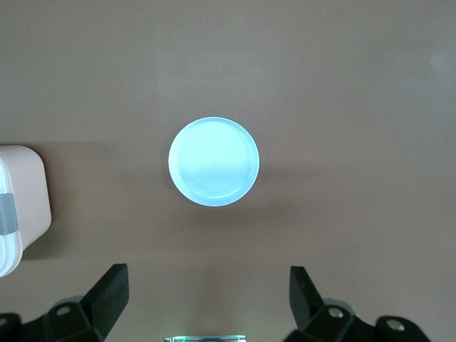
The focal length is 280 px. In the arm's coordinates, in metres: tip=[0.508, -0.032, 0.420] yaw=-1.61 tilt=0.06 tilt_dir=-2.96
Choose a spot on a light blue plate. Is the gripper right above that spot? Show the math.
Light blue plate: at (214, 158)
Going straight down, the gripper lands at: (220, 166)
Error right in the picture ≈ -0.011 m
Error up in the picture ≈ 0.016 m
Picture right, in the arm's axes = (cos(yaw), sin(yaw)) = (cos(-1.61), sin(-1.61)) = (-0.039, -0.999)
Picture up, in the arm's axes = (-sin(yaw), cos(yaw)) = (0.999, -0.039)
Move = error right · picture right + error up · picture up = -0.011 · (-0.039, -0.999) + 0.016 · (0.999, -0.039) = (0.016, 0.010) m
Target = tip + move = (0.508, -0.032) + (0.016, 0.010) = (0.524, -0.022) m
Length of the move = √(0.016² + 0.010²) = 0.019 m
Lined up (within 0.02 m)? 0.019 < 0.02, so yes
